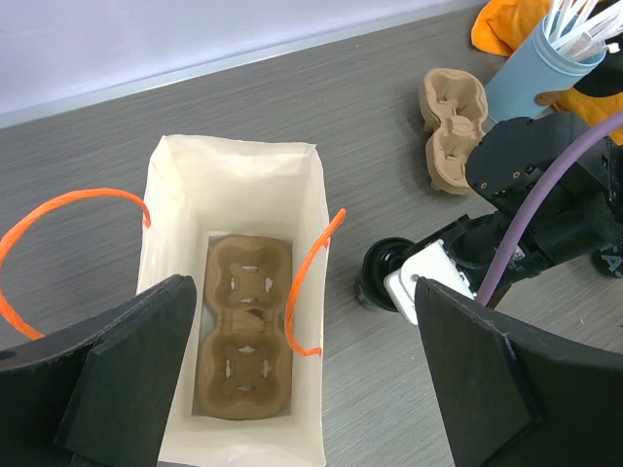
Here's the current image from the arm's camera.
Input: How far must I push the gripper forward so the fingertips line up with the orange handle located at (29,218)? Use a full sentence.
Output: The forward distance from the fingertips along the approach axis to the orange handle located at (29,218) is 2.6 centimeters.
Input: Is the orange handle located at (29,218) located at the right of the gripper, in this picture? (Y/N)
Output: N.
